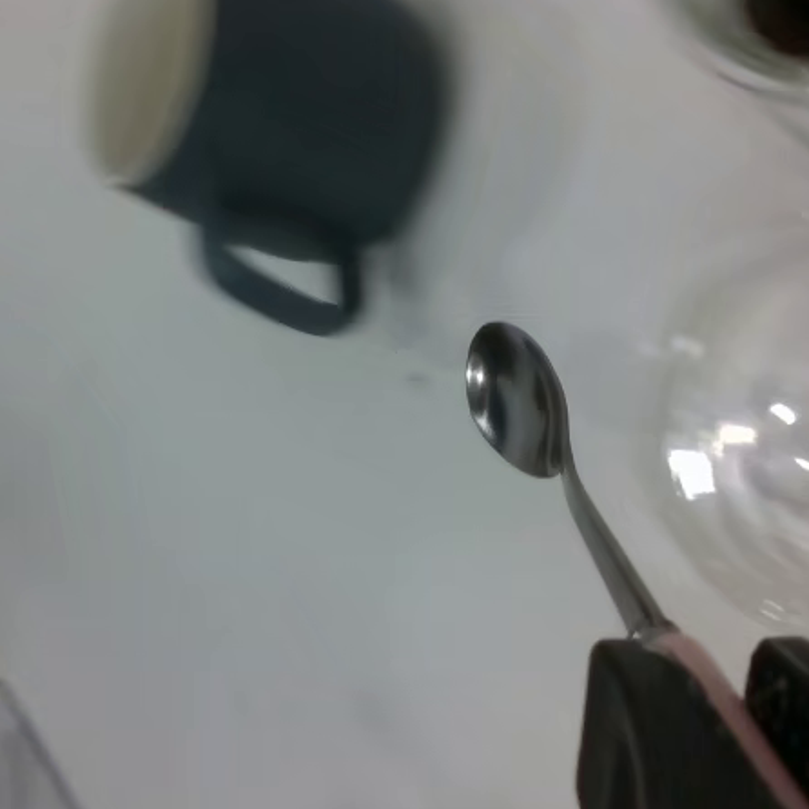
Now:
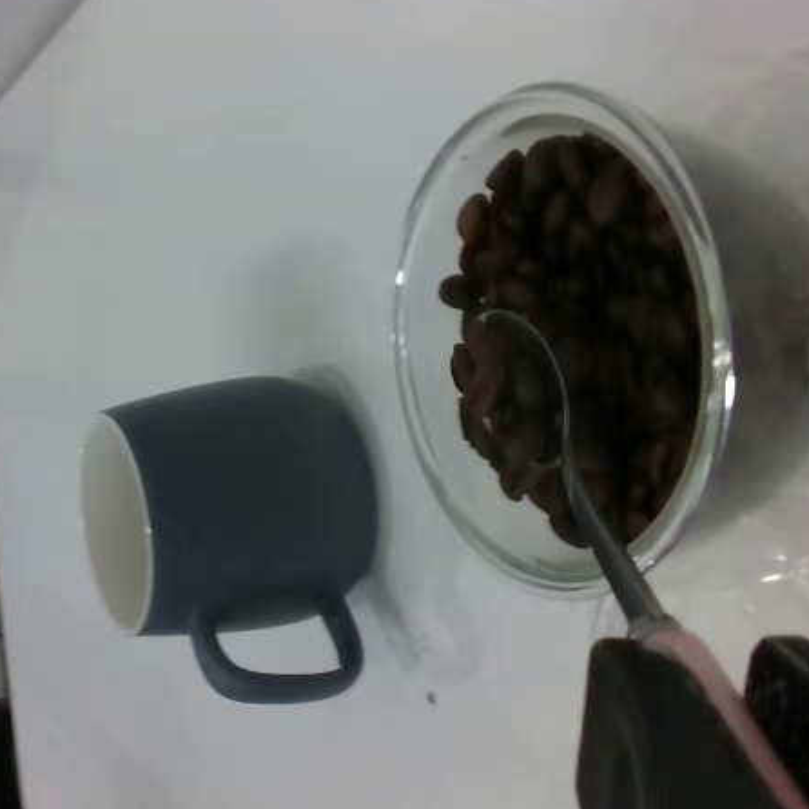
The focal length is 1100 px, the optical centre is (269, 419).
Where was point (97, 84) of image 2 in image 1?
out of view
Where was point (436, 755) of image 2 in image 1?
[387, 442]
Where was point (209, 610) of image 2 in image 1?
[222, 191]
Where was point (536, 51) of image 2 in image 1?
out of view
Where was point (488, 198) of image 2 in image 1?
out of view
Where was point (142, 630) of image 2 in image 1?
[140, 181]
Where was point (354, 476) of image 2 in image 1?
[425, 118]
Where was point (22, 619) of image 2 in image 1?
out of view
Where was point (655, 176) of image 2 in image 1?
out of view
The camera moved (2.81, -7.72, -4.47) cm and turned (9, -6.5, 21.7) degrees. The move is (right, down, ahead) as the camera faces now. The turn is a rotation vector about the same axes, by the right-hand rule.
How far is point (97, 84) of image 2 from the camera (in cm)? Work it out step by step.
Match in image 1: out of view, so can't triangulate
Depth ≈ 60.9 cm
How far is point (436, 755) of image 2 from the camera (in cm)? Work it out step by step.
Match in image 1: (387, 442)
Lens distortion: small
Corrected for the turn = (387, 442) rotated by (-9, 6.5, -21.7) degrees = (548, 544)
Parallax in y = 544 - 755 = -211 px
Pixels from centre = 544 - 419 = 125 px
Depth = (focal length * move down - pixels from centre * move ahead) / parallax = (1100 * (-7.72) - 125 * (-4.47)) / (-211) = (-8492 - (-558.75)) / (-211) = -7933.25 / (-211) = 37.6 cm
